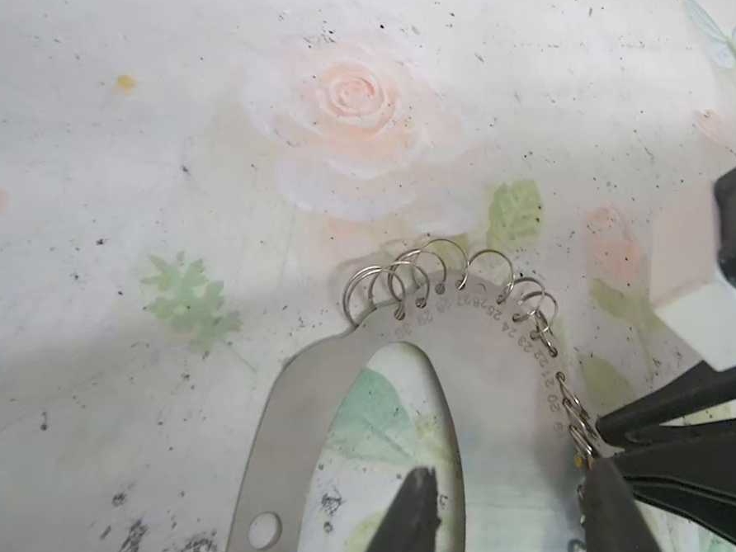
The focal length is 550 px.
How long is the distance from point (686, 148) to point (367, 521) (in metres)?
0.300

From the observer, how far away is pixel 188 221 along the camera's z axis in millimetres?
216

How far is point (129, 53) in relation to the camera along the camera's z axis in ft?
0.765

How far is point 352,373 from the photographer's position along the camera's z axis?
21.3 cm

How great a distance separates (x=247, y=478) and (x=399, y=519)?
0.375 feet

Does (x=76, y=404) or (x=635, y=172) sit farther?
(x=635, y=172)

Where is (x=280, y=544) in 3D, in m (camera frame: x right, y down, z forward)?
(-0.022, 0.071, 0.188)

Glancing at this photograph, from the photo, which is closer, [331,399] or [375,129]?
[331,399]

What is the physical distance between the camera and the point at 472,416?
0.219 metres

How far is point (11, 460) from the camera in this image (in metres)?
0.179

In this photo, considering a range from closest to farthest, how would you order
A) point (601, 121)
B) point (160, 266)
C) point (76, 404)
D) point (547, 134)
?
point (76, 404)
point (160, 266)
point (547, 134)
point (601, 121)

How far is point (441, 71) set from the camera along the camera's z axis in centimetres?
28.7

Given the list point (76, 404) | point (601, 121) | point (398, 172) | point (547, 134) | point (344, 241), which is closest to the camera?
point (76, 404)

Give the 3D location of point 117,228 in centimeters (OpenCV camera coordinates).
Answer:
(-7.8, -1.7, 20.8)

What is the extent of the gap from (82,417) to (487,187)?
0.171 m

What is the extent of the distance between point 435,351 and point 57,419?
0.373ft

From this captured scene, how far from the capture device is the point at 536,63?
1.045 feet

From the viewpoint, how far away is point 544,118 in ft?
0.986

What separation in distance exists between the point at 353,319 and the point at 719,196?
0.457 ft

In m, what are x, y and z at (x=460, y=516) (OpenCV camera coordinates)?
(0.034, 0.077, 0.206)

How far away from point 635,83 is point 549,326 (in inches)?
8.25

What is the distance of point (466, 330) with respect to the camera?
0.759ft

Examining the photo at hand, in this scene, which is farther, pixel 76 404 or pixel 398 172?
pixel 398 172
